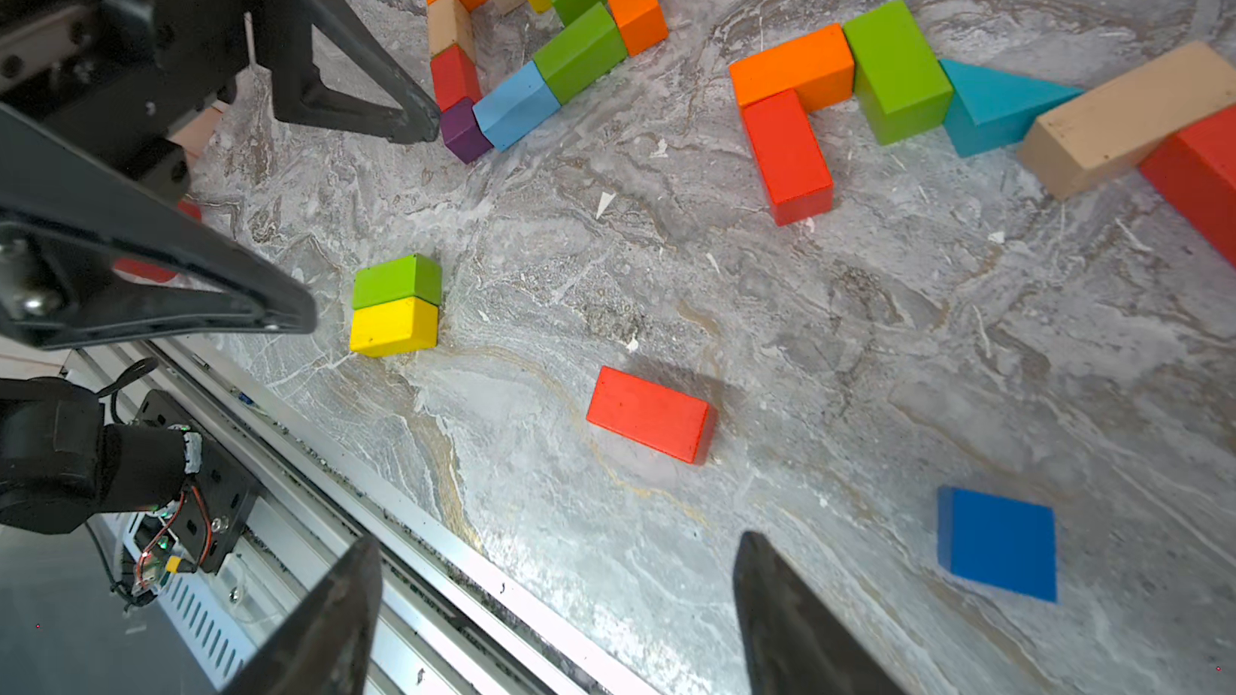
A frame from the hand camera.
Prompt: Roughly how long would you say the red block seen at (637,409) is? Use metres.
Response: Roughly 0.063 metres.

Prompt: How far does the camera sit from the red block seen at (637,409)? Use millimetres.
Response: Roughly 261 millimetres.

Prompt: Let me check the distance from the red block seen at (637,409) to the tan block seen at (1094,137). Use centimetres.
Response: Roughly 22.6 centimetres.

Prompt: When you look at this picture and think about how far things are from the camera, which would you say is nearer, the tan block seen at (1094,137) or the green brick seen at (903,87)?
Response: The tan block.

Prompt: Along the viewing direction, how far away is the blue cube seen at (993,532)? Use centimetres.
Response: Roughly 18.9 centimetres.

